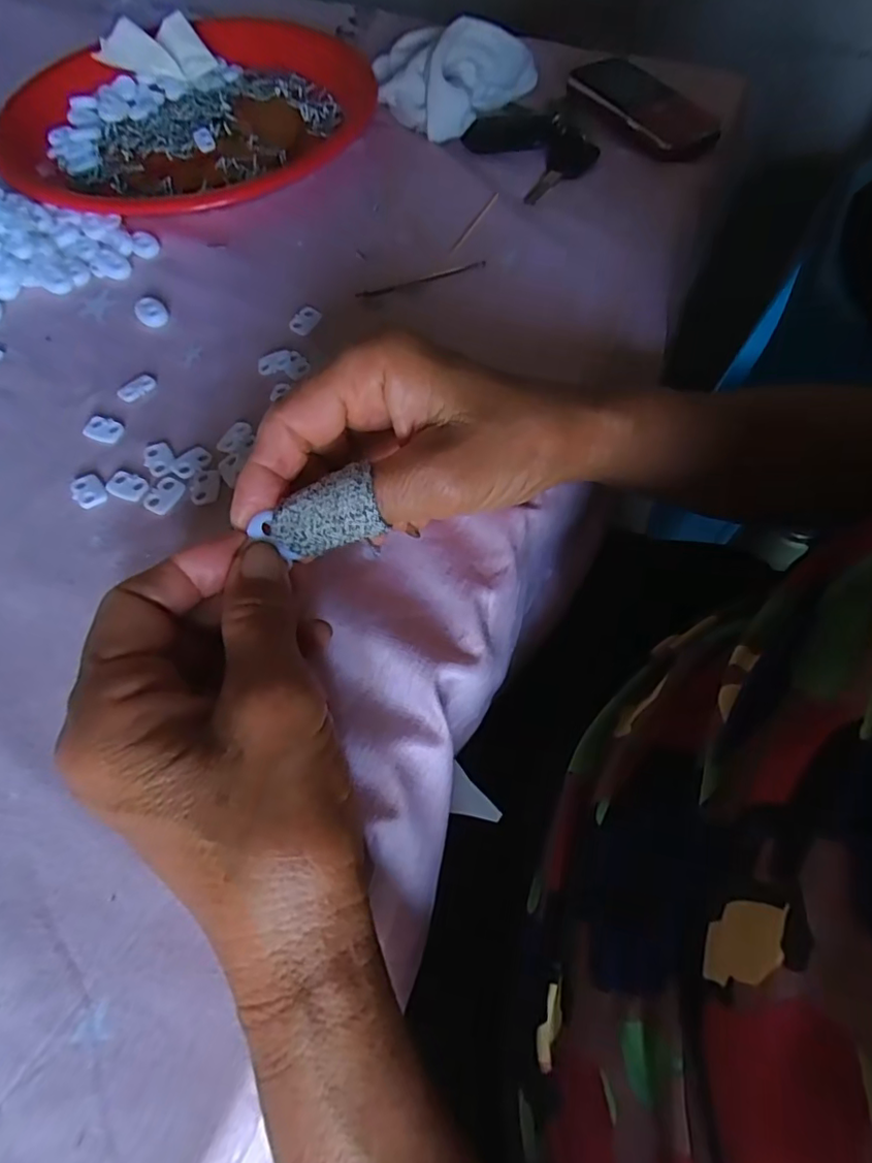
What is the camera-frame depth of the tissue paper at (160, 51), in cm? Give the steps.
Edge pixels: (97, 57), (215, 58)
Physical size parallel to the image plane ≈ 8.9 cm
Size in the image = √((215 - 97)² + (58 - 57)²) = 118 px
Focal length ≈ 590 px
Distance = focal length · physical size / size in the image = 590 · 8.9 / 118 = 44.5 cm
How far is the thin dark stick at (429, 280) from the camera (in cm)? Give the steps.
Edge pixels: (358, 298), (486, 264)
Physical size parallel to the image plane ≈ 7.7 cm
Size in the image = √((486 - 358)² + (298 - 264)²) = 132 px
Distance = focal length · physical size / size in the image = 590 · 7.7 / 132 = 34.4 cm
